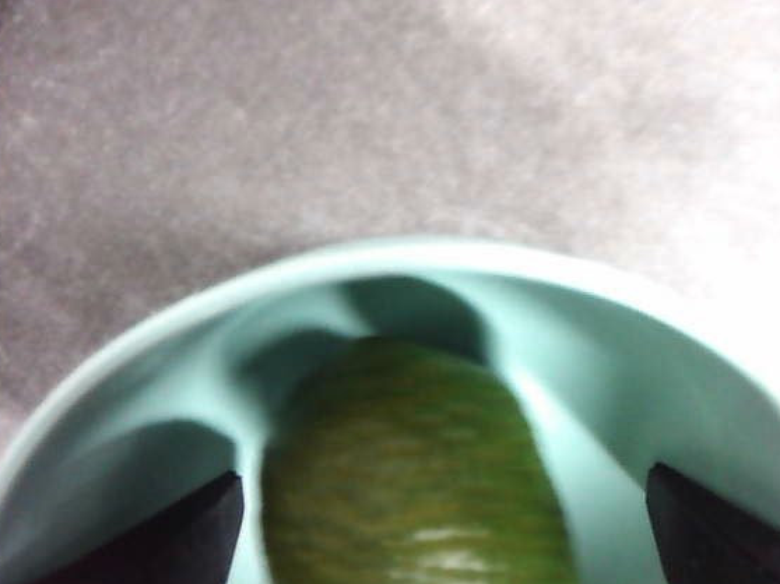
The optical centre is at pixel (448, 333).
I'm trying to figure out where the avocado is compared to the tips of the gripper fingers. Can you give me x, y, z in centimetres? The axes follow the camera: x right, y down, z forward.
-0.5, -0.2, -3.0

